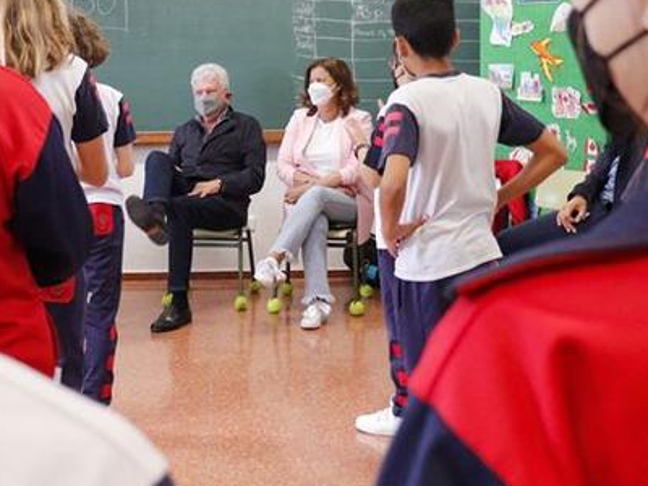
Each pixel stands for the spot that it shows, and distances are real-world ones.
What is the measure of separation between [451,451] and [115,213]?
2.94m

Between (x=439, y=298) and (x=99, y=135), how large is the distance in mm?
1041

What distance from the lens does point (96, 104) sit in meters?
2.97

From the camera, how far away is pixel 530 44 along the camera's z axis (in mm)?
5073

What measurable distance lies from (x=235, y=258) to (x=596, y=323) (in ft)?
18.9

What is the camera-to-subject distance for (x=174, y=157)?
5973 mm

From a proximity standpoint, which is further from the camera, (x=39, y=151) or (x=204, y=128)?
(x=204, y=128)

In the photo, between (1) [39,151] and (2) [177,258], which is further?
(2) [177,258]

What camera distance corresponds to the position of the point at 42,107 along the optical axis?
2.00 metres

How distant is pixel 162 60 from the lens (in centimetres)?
625

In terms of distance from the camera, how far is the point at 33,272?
2099 mm

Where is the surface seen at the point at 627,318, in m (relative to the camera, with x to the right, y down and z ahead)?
(0.19, 0.05, 0.79)

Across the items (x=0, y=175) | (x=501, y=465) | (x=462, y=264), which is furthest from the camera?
(x=462, y=264)

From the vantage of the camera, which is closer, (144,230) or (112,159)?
(112,159)

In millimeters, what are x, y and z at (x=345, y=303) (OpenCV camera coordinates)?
(106, 303, 6069)

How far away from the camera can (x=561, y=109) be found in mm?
4924

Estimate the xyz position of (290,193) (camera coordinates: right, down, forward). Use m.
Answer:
(-0.17, -0.25, 6.01)

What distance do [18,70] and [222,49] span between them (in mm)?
3702

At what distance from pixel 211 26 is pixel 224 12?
101mm

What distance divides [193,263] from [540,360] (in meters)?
5.78

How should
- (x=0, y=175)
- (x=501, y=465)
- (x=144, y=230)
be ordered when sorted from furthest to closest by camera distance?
(x=144, y=230) → (x=0, y=175) → (x=501, y=465)

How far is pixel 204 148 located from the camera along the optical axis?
233 inches

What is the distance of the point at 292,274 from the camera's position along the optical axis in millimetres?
6413
